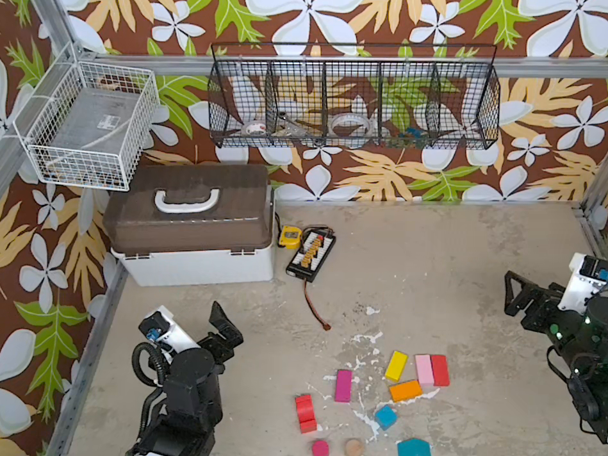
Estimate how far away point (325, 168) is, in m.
1.18
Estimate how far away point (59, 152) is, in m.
0.77
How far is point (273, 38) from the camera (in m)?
0.92
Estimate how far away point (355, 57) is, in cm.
93.9
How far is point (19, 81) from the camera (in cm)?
79.6
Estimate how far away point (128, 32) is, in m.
0.91
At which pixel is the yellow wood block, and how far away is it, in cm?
(396, 365), 93.9 cm
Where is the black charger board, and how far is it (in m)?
(307, 263), 1.085 m
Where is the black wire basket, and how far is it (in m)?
(355, 96), 1.021 m
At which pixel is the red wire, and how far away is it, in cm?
(327, 326), 100.0 cm
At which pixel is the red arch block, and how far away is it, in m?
(306, 416), 0.878 m
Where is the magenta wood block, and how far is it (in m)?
(345, 384), 0.919 m
